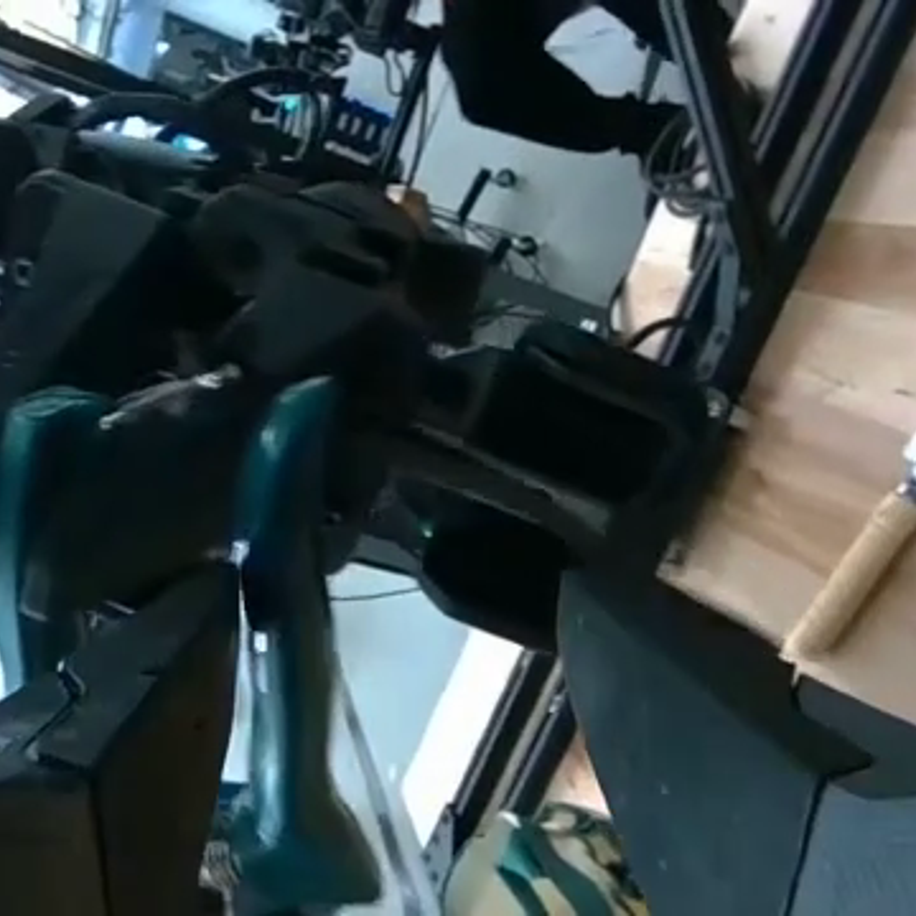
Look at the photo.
Q1. Which way, and how far, should the hand shift sideways to be centered on the pale wooden handle at 896,512?
A1. It comes to 24.4 cm right.

Q2. Along the tool's pointing axis, how far past the tip is the pale wooden handle at 896,512?
A2. It's 25.3 cm.

